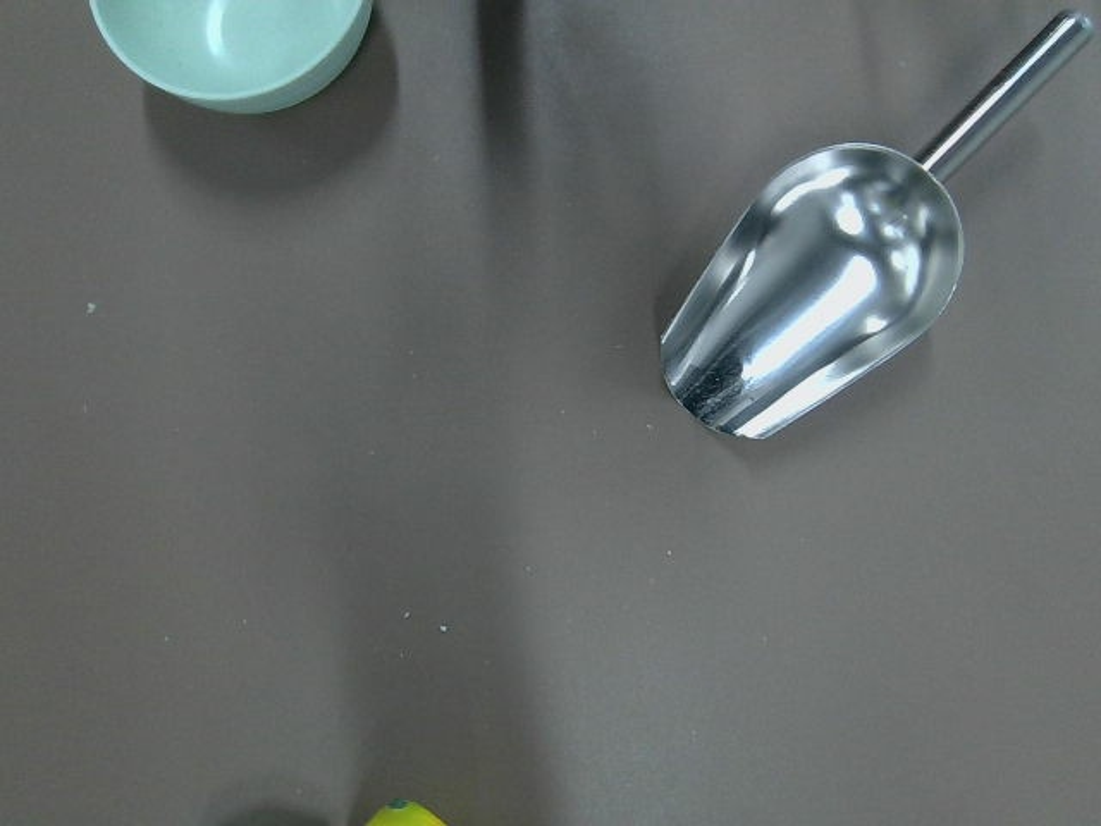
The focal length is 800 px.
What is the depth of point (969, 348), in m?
0.390
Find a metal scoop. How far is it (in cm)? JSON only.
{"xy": [835, 271], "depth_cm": 37.3}
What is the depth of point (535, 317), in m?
0.402
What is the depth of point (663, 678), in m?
0.387
